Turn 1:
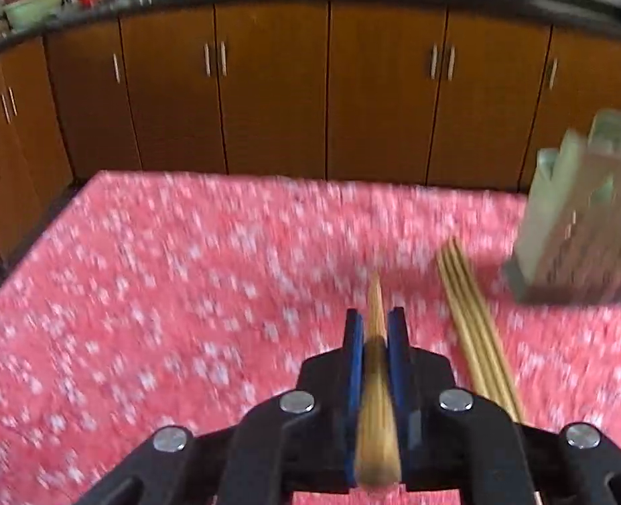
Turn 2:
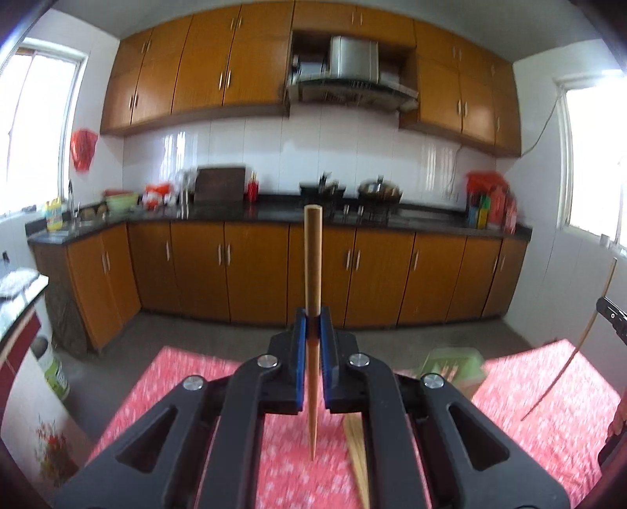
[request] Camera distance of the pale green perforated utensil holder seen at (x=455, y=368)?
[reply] Approx. 292 mm.
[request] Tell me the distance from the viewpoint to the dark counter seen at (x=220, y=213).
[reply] Approx. 1380 mm.
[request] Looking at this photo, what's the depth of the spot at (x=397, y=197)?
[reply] Approx. 1476 mm.
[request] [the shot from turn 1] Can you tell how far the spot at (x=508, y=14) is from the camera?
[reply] Approx. 1042 mm.
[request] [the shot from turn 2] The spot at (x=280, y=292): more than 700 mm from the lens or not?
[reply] Yes.
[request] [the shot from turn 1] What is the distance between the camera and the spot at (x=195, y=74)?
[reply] Approx. 1286 mm.
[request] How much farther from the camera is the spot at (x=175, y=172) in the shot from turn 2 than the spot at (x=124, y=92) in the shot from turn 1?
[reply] 363 mm.
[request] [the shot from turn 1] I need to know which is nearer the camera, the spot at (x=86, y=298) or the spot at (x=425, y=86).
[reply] The spot at (x=86, y=298).
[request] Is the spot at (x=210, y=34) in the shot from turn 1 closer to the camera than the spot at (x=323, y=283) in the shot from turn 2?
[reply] Yes.
